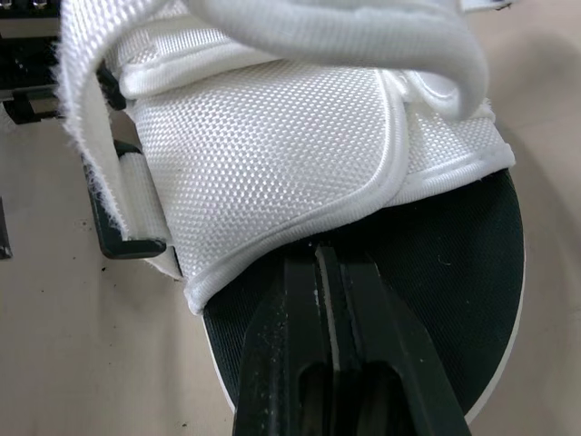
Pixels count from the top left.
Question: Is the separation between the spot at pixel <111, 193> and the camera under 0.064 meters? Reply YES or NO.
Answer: NO

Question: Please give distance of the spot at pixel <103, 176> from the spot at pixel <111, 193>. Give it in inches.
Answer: approx. 0.2 inches

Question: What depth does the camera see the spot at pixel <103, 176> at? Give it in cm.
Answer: approx. 8.1 centimeters

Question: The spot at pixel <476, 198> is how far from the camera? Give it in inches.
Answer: approx. 4.1 inches

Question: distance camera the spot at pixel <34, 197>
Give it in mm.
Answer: approx. 151 millimeters

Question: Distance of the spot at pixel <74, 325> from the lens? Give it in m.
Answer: approx. 0.120 meters

